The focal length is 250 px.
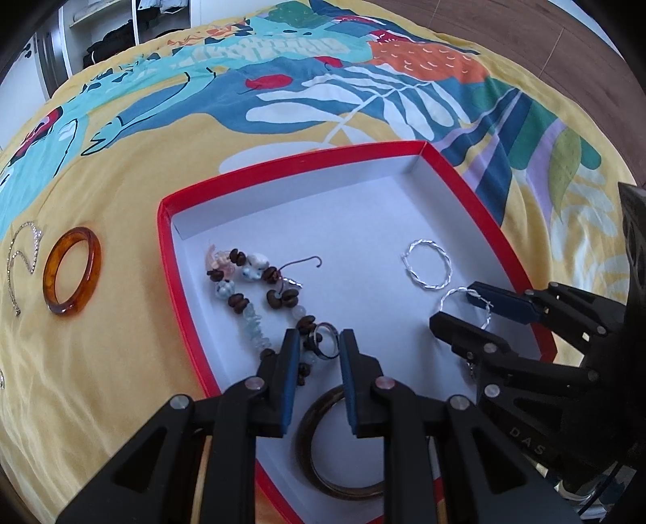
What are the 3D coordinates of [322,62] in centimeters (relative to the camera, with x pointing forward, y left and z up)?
(29.4, -0.4, 33.9)

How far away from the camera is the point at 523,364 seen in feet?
0.258

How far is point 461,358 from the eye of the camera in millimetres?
141

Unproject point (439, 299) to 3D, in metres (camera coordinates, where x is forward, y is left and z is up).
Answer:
(0.157, -0.083, -0.019)

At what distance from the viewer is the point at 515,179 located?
0.715ft

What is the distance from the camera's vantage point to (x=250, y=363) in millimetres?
121

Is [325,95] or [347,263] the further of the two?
[325,95]

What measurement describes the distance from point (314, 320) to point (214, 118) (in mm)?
213

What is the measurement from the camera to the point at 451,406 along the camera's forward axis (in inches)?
2.48

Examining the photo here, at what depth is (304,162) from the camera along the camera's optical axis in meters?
0.144

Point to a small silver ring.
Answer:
(325, 341)

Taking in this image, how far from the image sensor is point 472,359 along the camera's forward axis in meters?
0.106

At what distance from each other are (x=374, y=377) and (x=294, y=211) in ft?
0.394

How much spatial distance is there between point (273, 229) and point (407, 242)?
0.312 feet

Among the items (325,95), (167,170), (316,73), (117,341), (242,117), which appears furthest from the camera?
(316,73)

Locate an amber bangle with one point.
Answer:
(73, 270)

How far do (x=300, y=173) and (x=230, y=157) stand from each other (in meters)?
0.072

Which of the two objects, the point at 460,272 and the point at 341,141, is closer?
the point at 460,272

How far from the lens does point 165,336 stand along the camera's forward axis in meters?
0.118

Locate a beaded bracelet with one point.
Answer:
[238, 303]

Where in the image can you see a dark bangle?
(323,464)

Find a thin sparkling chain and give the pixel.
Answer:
(9, 272)
